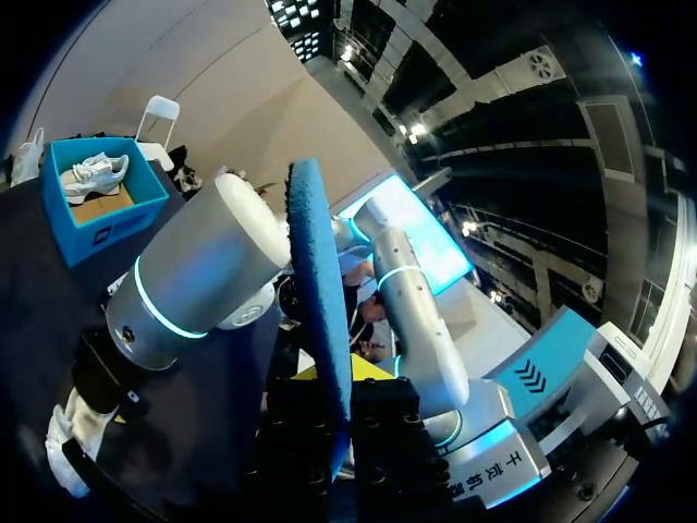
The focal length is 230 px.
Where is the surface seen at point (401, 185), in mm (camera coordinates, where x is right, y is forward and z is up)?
(462, 1819, 681)

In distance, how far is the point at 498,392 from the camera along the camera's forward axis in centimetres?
39.3

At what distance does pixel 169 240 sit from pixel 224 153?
2.52 metres

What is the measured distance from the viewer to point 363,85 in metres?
4.85

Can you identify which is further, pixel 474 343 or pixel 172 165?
pixel 474 343

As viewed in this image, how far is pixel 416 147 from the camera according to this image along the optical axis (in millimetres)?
5700

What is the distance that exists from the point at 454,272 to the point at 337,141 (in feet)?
5.33

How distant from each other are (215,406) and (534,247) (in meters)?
6.11

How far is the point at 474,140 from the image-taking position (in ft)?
12.77

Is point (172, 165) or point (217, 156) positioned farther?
point (217, 156)

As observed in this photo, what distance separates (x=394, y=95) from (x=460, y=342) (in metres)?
5.75

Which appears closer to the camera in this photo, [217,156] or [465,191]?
[217,156]

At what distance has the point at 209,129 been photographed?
1.83 m

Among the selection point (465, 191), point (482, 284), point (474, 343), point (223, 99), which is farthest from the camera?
point (482, 284)

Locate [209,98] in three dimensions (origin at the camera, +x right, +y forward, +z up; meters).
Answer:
(-1.382, 1.550, 1.700)

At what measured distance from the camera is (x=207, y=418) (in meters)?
0.39

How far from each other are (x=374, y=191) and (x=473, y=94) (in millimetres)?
3415

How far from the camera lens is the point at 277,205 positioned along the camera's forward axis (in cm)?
216.7

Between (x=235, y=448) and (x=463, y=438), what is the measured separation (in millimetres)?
545

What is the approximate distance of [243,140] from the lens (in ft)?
6.48

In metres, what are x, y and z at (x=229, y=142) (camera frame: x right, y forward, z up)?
(-1.246, 1.964, 1.325)

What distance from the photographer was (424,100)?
405.1cm

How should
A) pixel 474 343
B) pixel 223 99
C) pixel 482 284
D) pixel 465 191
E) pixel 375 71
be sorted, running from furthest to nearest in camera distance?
pixel 482 284, pixel 465 191, pixel 375 71, pixel 474 343, pixel 223 99
